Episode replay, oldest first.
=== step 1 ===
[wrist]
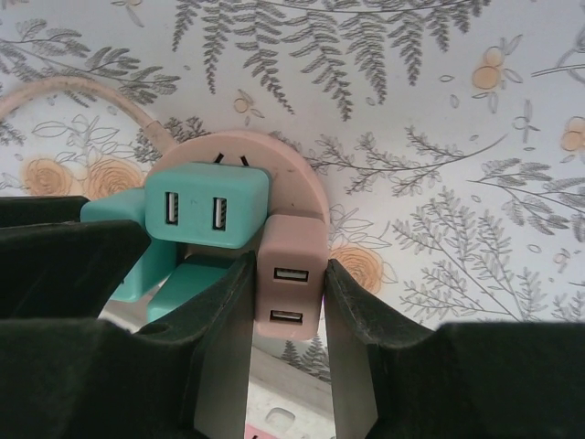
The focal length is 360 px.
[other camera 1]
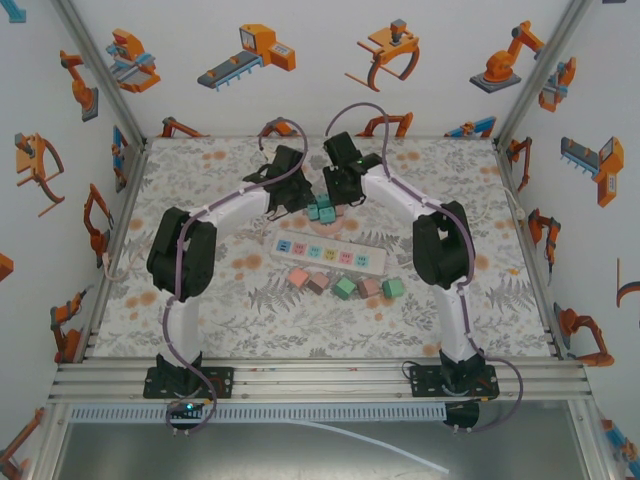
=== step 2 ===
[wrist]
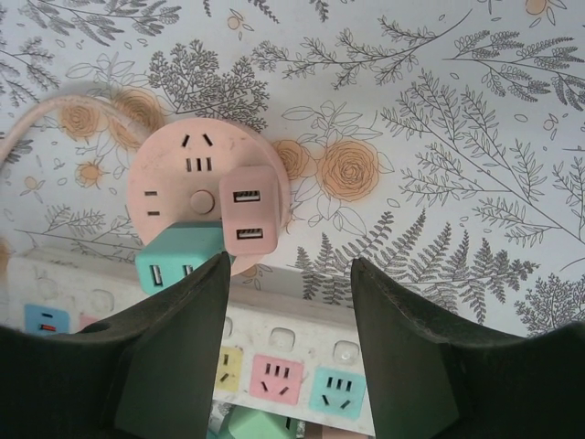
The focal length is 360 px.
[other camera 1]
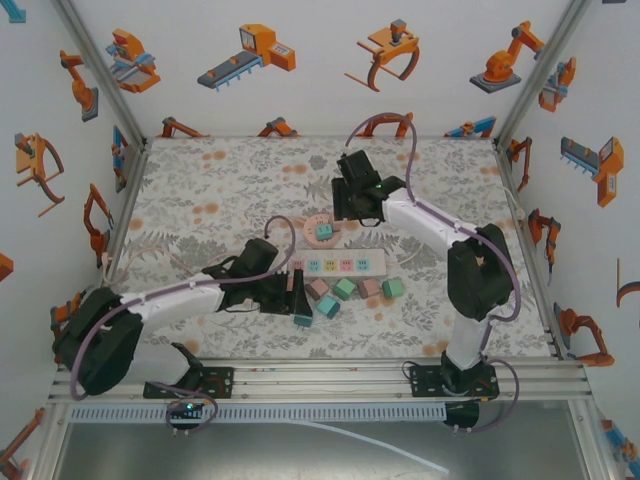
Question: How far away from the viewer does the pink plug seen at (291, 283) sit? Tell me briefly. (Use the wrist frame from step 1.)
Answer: I'd estimate 13.0 centimetres.

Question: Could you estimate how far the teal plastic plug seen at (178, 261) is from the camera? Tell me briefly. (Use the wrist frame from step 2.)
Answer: About 17.9 centimetres.

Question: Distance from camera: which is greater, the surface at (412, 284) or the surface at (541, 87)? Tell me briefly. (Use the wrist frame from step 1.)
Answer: That's the surface at (412, 284).

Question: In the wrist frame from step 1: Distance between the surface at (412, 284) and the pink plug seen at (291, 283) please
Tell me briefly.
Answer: About 11.6 centimetres, straight-line.

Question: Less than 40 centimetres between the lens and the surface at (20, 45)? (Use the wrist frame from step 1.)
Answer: Yes

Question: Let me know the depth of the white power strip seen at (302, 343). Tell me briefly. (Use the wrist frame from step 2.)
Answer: Looks like 23.2 centimetres.

